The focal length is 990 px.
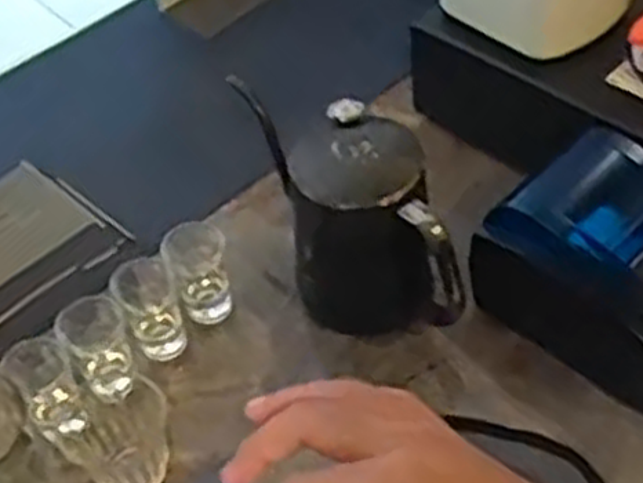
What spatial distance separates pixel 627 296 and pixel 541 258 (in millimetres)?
60

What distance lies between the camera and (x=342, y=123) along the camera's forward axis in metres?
0.667

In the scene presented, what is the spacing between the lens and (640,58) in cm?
69.9

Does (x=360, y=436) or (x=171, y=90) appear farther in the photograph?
(x=171, y=90)

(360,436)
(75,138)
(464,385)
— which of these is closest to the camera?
(360,436)

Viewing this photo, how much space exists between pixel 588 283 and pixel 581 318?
2.9cm

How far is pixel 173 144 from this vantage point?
97.9cm

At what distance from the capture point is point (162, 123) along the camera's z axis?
0.978 meters

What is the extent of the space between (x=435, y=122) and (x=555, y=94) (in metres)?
0.148

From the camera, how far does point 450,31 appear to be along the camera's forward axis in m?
0.787

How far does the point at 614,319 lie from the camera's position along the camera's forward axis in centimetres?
61.9

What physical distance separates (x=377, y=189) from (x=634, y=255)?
0.181 m

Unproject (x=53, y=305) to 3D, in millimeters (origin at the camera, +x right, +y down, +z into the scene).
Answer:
(-206, 49, 762)

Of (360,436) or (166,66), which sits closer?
(360,436)

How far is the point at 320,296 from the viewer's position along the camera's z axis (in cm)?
72.7

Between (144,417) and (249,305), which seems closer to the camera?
(144,417)

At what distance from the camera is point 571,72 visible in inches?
28.66

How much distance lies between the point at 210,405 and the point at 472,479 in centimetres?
36.8

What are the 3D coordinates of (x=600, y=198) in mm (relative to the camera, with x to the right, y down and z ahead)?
(195, -30, 687)

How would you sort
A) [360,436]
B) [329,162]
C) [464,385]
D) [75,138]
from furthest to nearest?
[75,138] > [464,385] > [329,162] > [360,436]

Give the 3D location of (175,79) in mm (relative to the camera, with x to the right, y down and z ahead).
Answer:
(-144, -160, 991)

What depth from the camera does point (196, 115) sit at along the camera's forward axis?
3.264 ft

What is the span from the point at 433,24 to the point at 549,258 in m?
0.253
